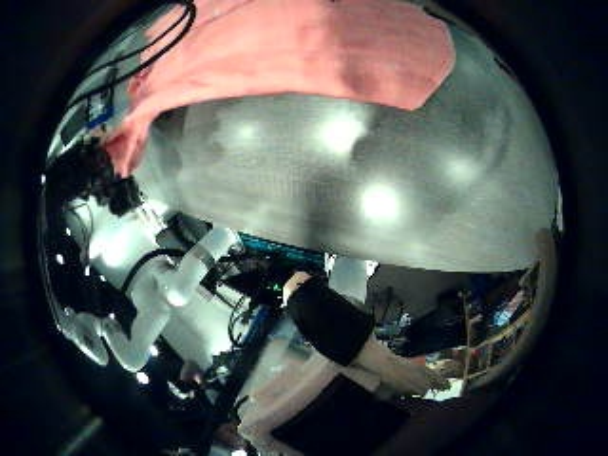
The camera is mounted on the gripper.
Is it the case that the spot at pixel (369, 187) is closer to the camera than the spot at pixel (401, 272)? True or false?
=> True
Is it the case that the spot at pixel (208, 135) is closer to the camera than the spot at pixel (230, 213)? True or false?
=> True
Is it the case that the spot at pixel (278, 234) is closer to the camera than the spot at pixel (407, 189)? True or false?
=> False
